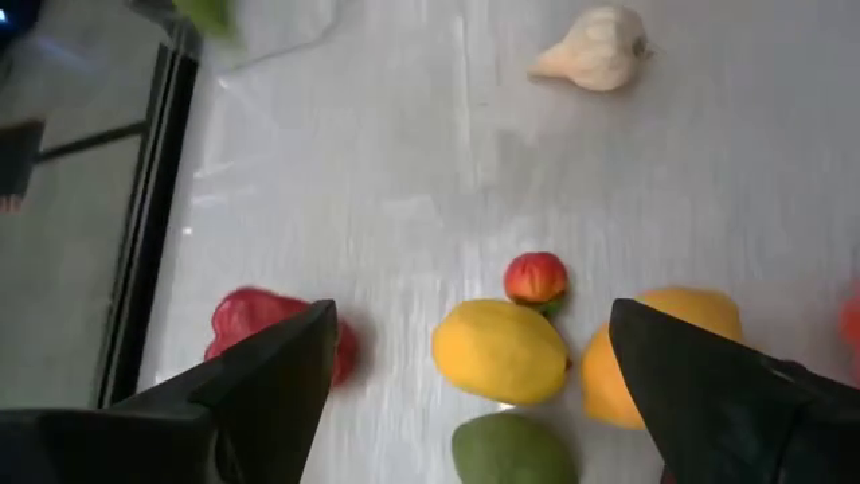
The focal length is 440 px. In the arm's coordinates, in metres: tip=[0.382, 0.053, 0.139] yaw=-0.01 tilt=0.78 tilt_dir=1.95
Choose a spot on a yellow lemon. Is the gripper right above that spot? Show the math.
Yellow lemon: at (500, 354)
Where the gripper would land: (535, 361)
Offset right in the picture ≈ -0.014 m
Offset up in the picture ≈ 0.003 m
Picture right, in the arm's axes = (cos(yaw), sin(yaw)) = (cos(-0.01), sin(-0.01)) = (1.000, -0.010)
Picture up, in the arm's axes = (-sin(yaw), cos(yaw)) = (0.010, 1.000)
Move = offset right * picture right + offset up * picture up = -0.014 * (1.000, -0.010) + 0.003 * (0.010, 1.000) = (-0.014, 0.003) m
Goal = tip + move = (0.382, 0.053) + (-0.014, 0.003) = (0.368, 0.056) m
Length of the move = sqrt((-0.014)^2 + 0.003^2) = 0.014 m
Lined up (within 0.02 m)? 0.014 < 0.02, so yes
